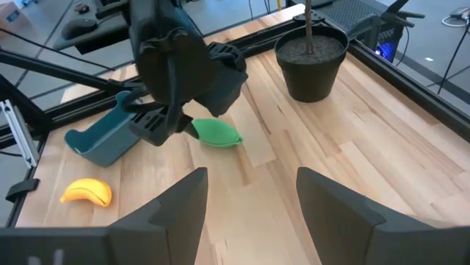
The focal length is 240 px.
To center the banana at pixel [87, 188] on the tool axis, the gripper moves 255 mm left and 168 mm down.
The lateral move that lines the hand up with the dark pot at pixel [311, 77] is 117 mm right.
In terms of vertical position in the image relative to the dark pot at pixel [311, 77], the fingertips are further down.
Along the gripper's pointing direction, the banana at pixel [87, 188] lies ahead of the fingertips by 241 mm.
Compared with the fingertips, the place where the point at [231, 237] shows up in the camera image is lower.
